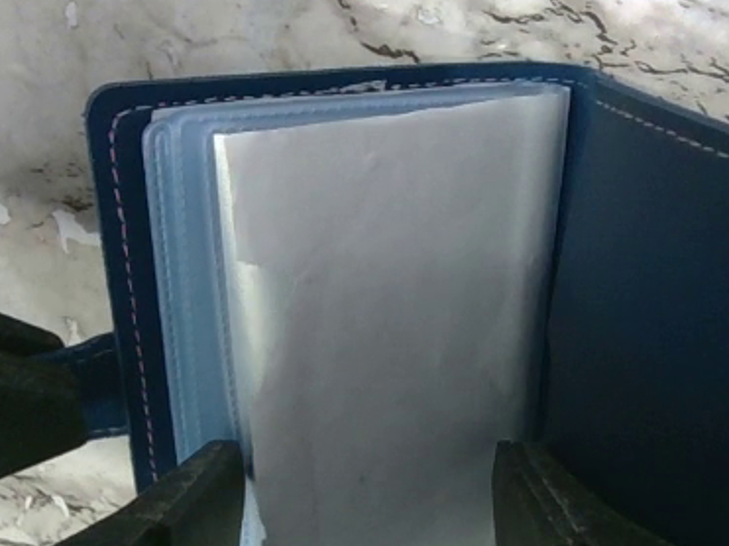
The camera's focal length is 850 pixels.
Query: Along the viewing direction, how far away is the navy-blue card holder at x=692, y=328?
Result: Close to 11.1 centimetres.
Query: How far does the camera sit from the pale card at x=376, y=370?
Result: It's roughly 14.0 centimetres from the lens.
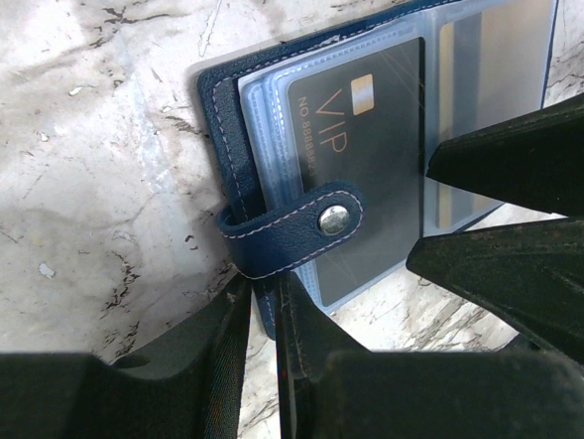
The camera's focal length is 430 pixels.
Query: Along the viewing direction, how far away is the surface at x=476, y=189?
Result: Close to 16.5 centimetres.
Query: How far does the camera sit from the strap at x=281, y=238?
Result: It's roughly 12.2 centimetres from the lens.
